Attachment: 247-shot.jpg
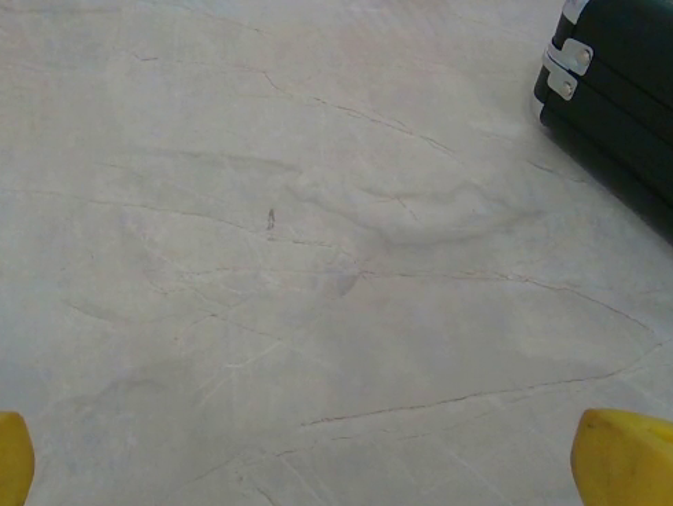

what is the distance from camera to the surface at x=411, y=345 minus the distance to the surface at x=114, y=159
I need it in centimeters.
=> Approx. -5.2 cm
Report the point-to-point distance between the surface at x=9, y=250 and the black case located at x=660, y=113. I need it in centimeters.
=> Approx. 23.6 cm
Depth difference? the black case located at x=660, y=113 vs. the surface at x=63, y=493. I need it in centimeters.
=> Approx. 4.7 cm
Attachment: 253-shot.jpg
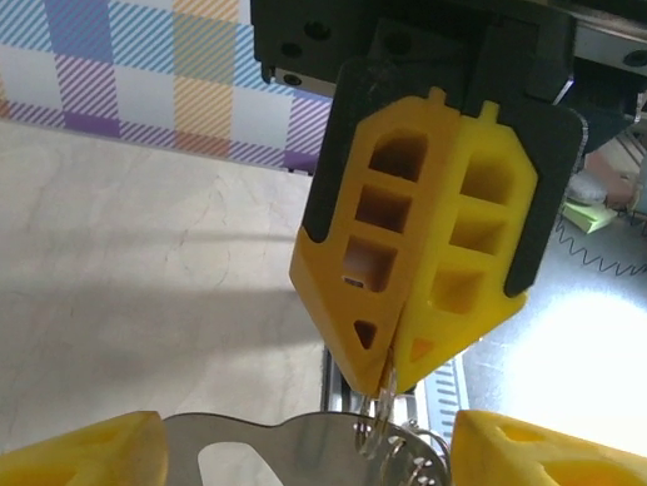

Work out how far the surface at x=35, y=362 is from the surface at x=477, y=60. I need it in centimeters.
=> Approx. 44.2 cm
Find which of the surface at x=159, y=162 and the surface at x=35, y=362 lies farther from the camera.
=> The surface at x=159, y=162
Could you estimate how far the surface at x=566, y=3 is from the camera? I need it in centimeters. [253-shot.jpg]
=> Approx. 11.3 cm
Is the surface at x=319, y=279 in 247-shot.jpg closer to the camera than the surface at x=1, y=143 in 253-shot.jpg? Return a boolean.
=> True
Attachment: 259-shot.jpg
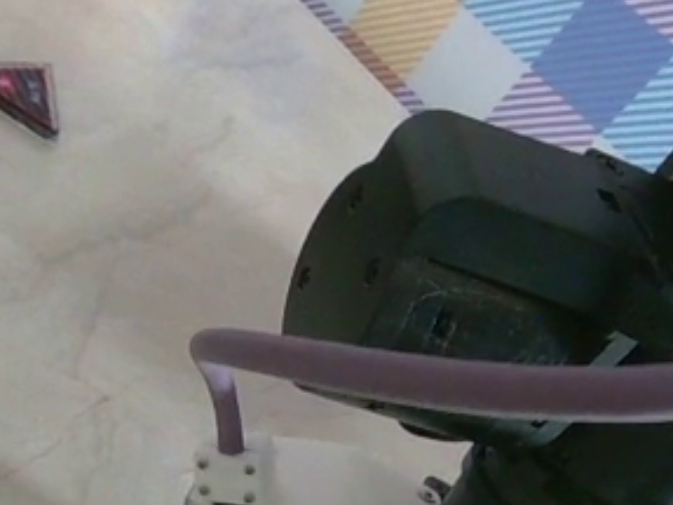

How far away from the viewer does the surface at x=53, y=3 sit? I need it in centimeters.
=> Approx. 61.4 cm
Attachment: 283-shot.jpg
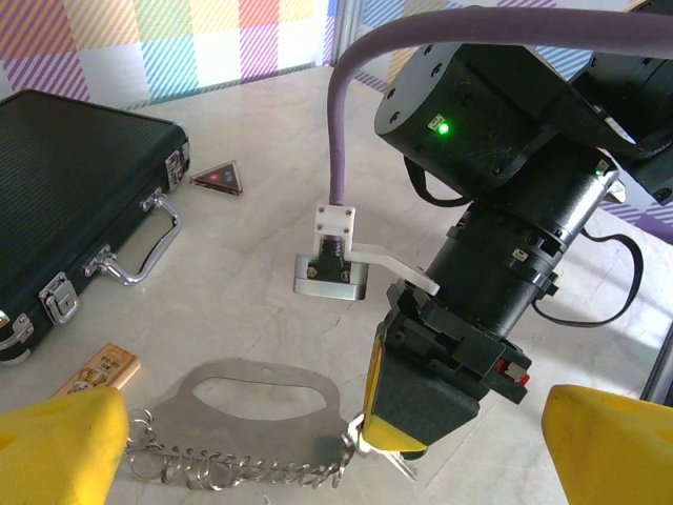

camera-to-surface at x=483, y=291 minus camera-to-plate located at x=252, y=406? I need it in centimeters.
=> Approx. -10.4 cm
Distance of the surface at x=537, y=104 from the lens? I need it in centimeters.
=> Approx. 17.7 cm
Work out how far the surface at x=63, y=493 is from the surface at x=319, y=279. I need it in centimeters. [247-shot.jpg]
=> Approx. 10.0 cm
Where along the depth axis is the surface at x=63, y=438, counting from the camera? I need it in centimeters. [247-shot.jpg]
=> Approx. 15.0 cm
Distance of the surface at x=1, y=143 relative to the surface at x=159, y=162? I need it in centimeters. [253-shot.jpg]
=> Approx. 20.8 cm
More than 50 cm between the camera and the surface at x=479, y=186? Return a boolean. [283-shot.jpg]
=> False
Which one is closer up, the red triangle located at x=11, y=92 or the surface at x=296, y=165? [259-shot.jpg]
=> The red triangle located at x=11, y=92
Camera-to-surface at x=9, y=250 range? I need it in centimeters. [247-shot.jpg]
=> Approx. 19.2 cm
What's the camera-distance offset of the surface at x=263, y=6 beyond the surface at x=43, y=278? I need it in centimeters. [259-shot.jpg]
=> Approx. 41.3 cm
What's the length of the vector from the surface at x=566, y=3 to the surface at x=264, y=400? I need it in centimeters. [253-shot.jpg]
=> Approx. 38.3 cm
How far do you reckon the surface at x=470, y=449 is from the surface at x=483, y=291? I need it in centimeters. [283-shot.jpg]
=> Approx. 17.0 cm
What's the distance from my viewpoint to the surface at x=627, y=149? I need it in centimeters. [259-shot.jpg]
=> Approx. 82.2 cm
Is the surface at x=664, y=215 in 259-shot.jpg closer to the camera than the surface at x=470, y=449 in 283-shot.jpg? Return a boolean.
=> True
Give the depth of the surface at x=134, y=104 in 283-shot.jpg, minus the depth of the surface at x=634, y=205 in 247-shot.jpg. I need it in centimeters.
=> 42.8 cm
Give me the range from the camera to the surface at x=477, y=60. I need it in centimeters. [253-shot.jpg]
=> Approx. 10.0 cm
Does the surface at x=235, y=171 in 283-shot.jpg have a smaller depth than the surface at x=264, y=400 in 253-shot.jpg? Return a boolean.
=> False
